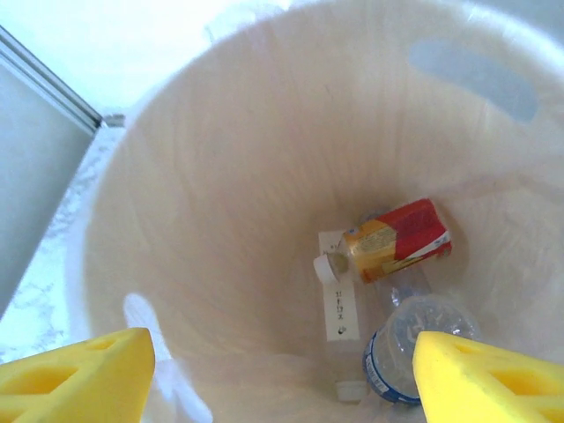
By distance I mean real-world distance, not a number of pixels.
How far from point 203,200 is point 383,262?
0.594 ft

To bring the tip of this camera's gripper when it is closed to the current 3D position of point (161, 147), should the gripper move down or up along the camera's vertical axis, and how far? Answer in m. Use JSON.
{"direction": "up", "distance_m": 0.082}

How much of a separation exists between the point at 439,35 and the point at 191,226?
0.216 metres

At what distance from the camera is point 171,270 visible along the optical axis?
0.829 ft

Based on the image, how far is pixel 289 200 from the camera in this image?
0.379 metres

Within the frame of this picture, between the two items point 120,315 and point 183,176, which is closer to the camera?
point 120,315

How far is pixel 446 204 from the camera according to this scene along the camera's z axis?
1.007 feet

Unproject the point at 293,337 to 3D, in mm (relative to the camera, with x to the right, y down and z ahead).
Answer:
(13, 140, 393)

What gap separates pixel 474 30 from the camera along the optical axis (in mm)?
187

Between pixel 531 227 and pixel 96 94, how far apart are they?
0.767m

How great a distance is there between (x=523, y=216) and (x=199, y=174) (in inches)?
8.75

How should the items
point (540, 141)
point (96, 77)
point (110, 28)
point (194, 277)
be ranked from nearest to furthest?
point (540, 141) → point (194, 277) → point (110, 28) → point (96, 77)

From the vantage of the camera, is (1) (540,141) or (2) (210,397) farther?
(2) (210,397)

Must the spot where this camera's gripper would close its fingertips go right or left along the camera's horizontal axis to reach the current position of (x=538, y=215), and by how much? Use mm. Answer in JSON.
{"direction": "right", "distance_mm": 141}

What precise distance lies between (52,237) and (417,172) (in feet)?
2.089

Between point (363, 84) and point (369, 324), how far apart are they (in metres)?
0.230

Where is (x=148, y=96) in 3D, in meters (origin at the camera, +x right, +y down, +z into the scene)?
(-0.087, -0.077, 0.226)

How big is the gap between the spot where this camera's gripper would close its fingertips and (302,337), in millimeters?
318

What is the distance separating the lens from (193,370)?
213 millimetres

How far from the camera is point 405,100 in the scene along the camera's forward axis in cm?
26.0

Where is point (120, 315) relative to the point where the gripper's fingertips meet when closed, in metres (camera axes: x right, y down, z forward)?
(-0.089, 0.019, 0.095)

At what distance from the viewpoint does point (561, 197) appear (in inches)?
6.51

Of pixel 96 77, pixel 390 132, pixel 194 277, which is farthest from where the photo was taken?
pixel 96 77

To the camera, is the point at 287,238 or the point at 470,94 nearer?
the point at 470,94

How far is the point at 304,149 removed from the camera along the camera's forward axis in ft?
1.070

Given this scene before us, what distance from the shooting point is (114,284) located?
7.73 inches

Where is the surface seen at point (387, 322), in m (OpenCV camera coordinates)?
(0.079, 0.081, 0.259)
